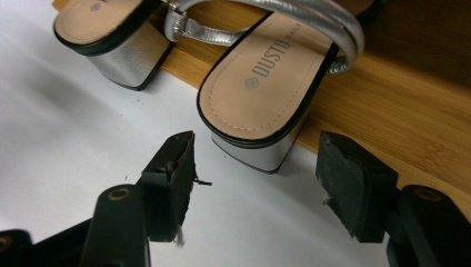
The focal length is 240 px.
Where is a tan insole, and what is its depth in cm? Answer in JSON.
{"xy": [256, 86], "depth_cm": 12.0}
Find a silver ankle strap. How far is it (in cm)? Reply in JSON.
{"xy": [321, 13], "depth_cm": 11.4}
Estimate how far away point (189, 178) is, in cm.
8.8
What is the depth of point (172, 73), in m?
0.197
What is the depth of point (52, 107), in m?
0.217
